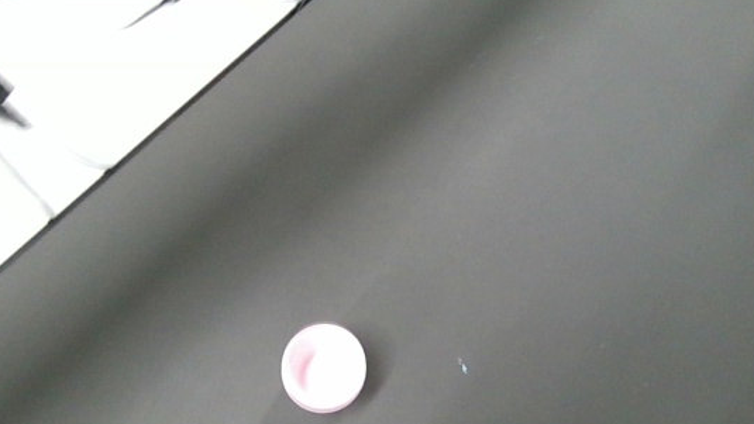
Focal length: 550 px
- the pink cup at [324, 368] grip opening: 7.7 centimeters
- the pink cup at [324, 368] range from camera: 51.0 centimeters
